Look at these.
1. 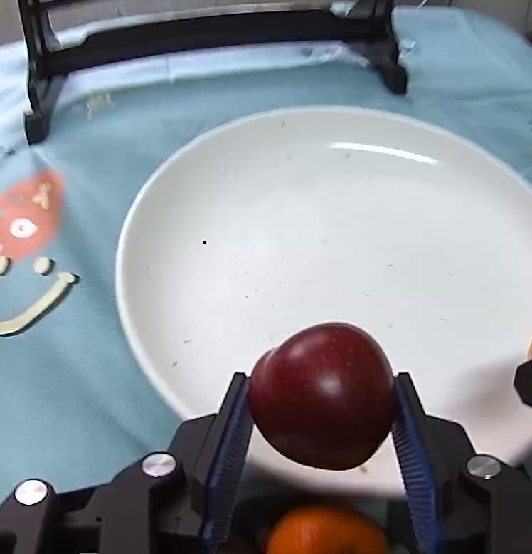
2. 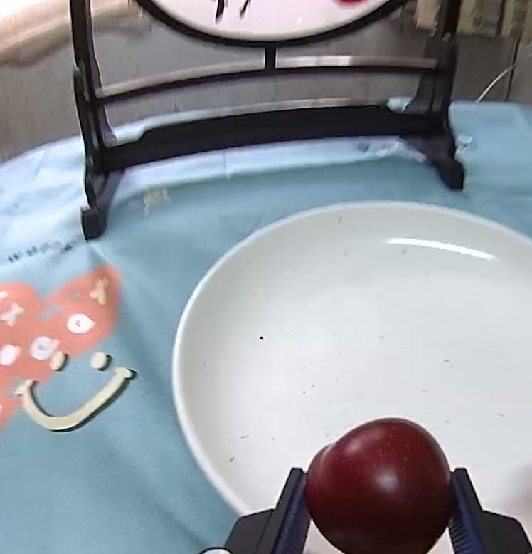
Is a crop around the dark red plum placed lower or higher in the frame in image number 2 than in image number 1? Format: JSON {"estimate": "lower"}
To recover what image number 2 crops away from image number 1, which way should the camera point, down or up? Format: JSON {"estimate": "down"}
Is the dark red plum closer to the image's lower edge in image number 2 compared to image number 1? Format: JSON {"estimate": "yes"}
